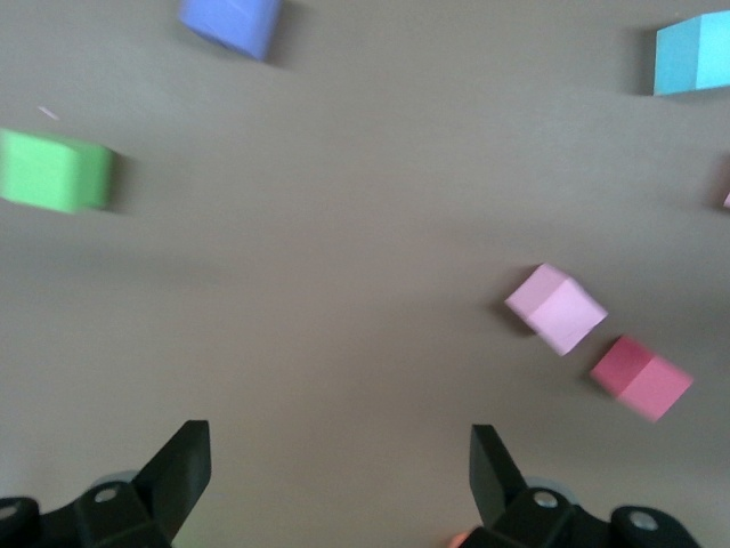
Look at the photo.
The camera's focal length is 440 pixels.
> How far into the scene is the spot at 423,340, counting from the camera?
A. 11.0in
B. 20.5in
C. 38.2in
B
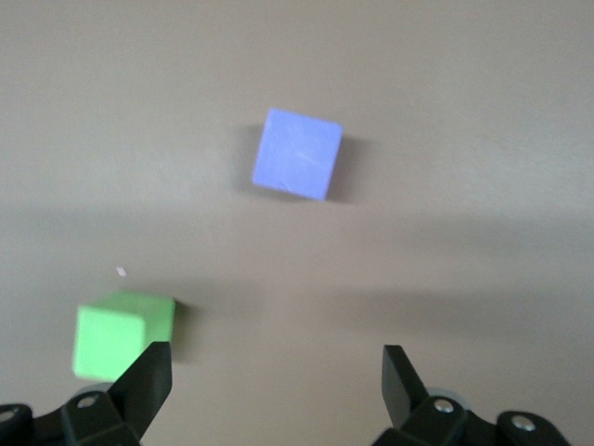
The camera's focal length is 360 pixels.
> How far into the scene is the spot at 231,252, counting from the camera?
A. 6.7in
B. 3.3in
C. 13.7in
C
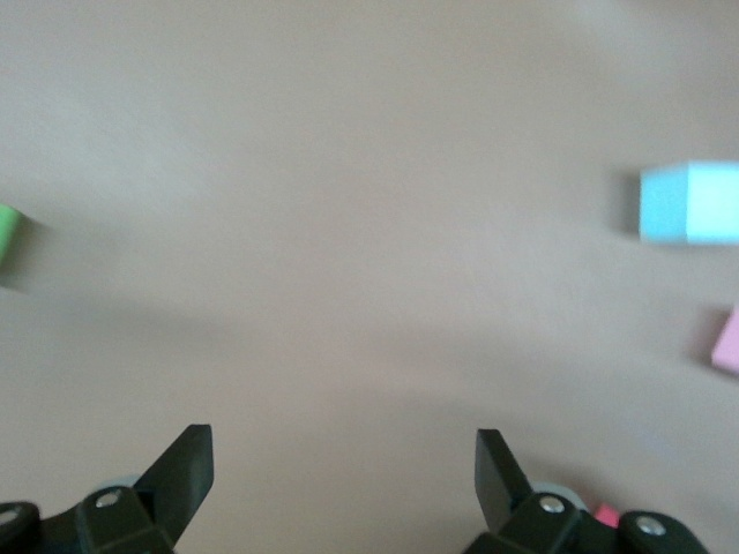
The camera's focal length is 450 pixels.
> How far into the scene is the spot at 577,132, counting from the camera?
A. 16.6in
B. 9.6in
A
